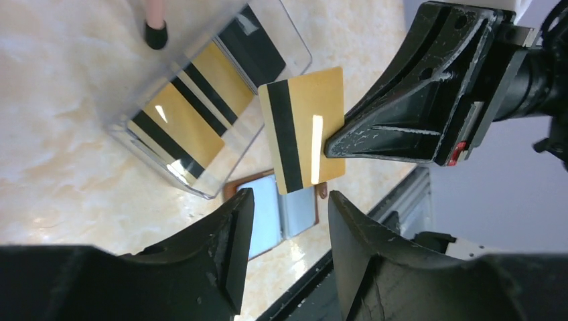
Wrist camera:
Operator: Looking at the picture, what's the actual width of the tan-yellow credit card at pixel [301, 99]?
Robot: 5.2 centimetres
